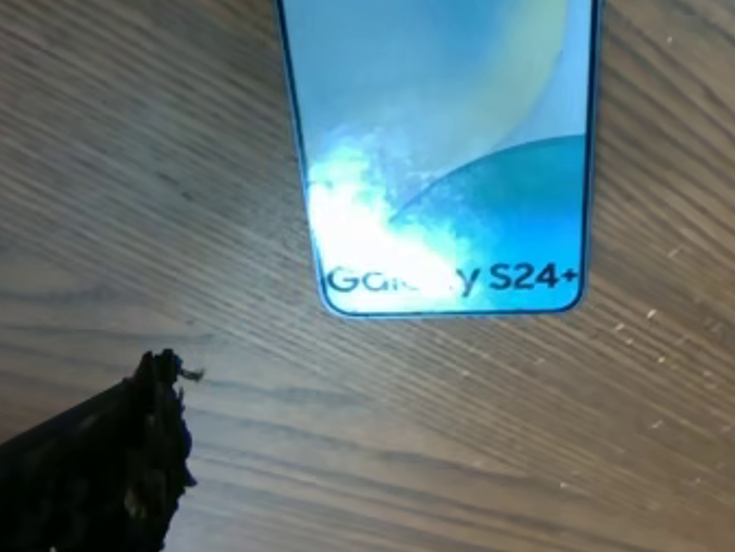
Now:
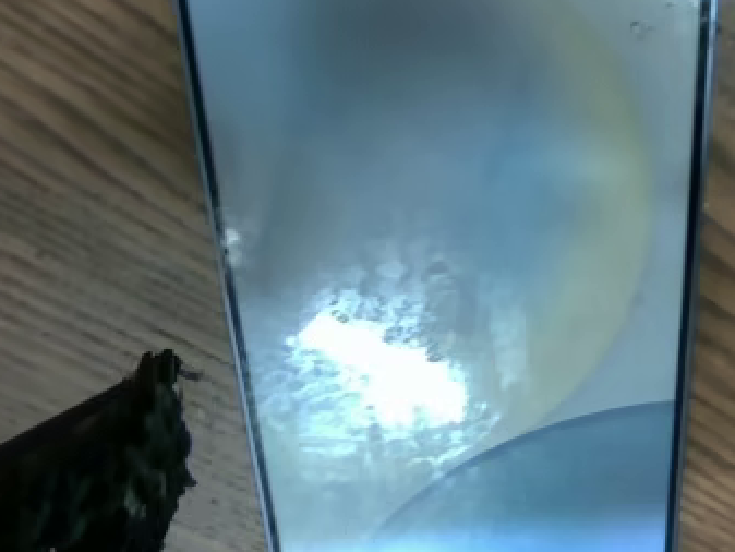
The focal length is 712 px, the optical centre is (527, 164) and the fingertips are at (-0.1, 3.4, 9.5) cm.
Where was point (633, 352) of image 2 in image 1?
[554, 98]
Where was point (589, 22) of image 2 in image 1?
out of view
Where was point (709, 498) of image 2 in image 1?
[615, 219]
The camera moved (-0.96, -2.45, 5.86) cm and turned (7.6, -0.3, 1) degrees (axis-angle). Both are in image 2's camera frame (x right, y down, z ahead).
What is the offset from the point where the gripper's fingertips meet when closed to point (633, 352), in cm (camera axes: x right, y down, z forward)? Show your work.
Same point in image 1: (554, 98)
Lens distortion: small
With the camera's turn undone = (554, 98) rotated by (-7.6, 0.3, -1) degrees = (557, 192)
Disparity in y = 192 − 352 = -160 px
Pixels from centre = 192 − 164 = 28 px
Depth = (focal length × move down − pixels from centre × move ahead) / disparity = (712 × (-2.45) − 28 × 5.86) / (-160) = (-1744.4 − 164.08) / (-160) = -1908.48 / (-160) = 11.9 cm
Right of the camera = (x − centre x) × depth / focal length = (633 − 527) × 11.9 / 712 = 1.8 cm
Down from the camera = (y − centre y) × depth / focal length = (352 − 164) × 11.9 / 712 = 3.1 cm
From the fingertips = (right, down, depth) − fingertips = (1.8, 3.1, 11.9) − (-0.1, 3.4, 9.5) = (1.9, -0.3, 2.4) cm
Between the fingers? no
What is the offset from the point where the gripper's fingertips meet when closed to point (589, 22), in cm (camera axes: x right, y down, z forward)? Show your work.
Same point in image 1: out of view, so can't triangulate
Depth by eye ≈ 10.1 cm
Right of the camera = (x − centre x) × depth / focal length = (589 − 527) × 10.1 / 712 = 0.9 cm
Down from the camera = (y − centre y) × depth / focal length = (22 − 164) × 10.1 / 712 = -2.0 cm
From the fingertips = (right, down, depth) − fingertips = (0.9, -2.0, 10.1) − (-0.1, 3.4, 9.5) = (1.0, -5.4, 0.6) cm
Between the fingers? no
